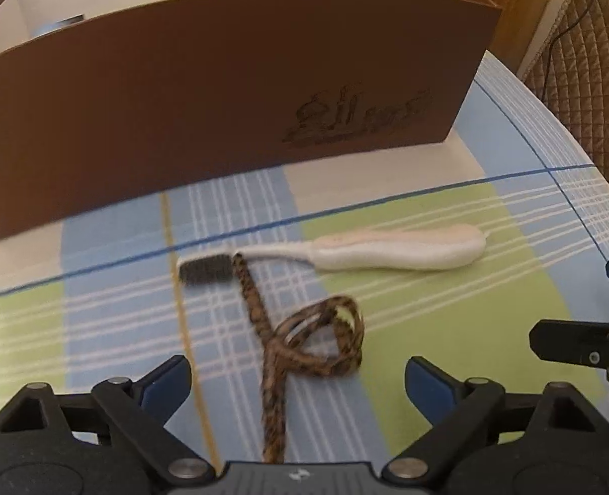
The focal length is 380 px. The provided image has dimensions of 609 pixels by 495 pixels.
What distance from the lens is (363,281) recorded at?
7.81 inches

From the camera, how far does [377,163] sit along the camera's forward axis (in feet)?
0.807

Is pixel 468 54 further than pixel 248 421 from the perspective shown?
Yes

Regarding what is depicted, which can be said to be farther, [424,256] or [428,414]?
[424,256]

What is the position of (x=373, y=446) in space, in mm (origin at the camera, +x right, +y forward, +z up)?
(32, 152, -90)

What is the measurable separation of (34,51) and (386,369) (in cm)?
21.9

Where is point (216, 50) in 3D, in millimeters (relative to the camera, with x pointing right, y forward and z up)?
(-39, 152, 91)

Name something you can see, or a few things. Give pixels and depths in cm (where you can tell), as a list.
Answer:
- brown box (205,100): 17.4 cm
- plaid tablecloth (432,210): 22.9 cm
- white brush (386,250): 19.7 cm
- braided cord (306,336)

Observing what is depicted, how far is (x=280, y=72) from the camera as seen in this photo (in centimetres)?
17.4

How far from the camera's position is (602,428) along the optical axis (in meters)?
0.059

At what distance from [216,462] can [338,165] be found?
0.187 m

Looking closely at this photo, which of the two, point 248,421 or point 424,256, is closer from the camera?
point 248,421

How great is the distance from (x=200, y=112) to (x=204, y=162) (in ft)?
0.124

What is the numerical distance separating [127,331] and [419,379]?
0.140 metres

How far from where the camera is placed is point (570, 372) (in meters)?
0.174

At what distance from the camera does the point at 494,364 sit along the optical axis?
17.6 centimetres

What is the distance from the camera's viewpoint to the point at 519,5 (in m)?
0.610

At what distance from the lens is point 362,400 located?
6.44 inches
